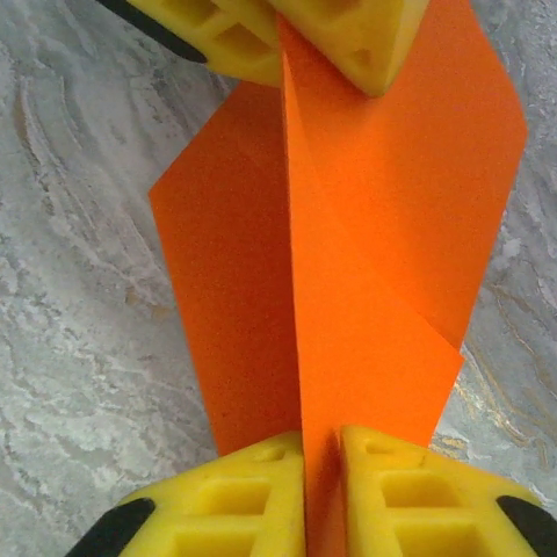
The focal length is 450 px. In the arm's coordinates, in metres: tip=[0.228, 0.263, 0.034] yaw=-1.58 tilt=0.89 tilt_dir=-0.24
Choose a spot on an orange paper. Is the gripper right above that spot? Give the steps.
Orange paper: pixel (370, 255)
Going straight down, the gripper lands at: (327, 450)
Offset right in the image ≈ 0.013 m
Offset up in the image ≈ 0.046 m
Image right, in the arm's axes = (cos(yaw), sin(yaw)) = (cos(-1.58), sin(-1.58)) = (-0.009, -1.000)
Image up, in the arm's axes = (-sin(yaw), cos(yaw)) = (1.000, -0.009)
Move = offset right * image right + offset up * image up = 0.013 * (-0.009, -1.000) + 0.046 * (1.000, -0.009) = (0.046, -0.013) m
Target = tip + move = (0.228, 0.263) + (0.046, -0.013) = (0.274, 0.250) m
Distance to move = sqrt(0.046^2 + (-0.013)^2) = 0.048 m
Lined up (within 0.02 m)? 0.048 >= 0.02, so no
